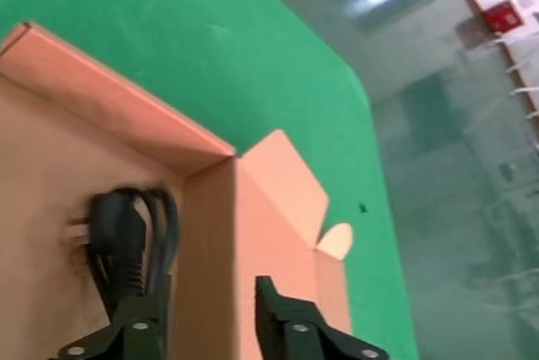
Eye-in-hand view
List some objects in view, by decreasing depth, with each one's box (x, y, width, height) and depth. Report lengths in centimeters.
1. red box: [484, 0, 41, 34]; 593.6 cm
2. black power cable: [86, 187, 93, 131]; 30.0 cm

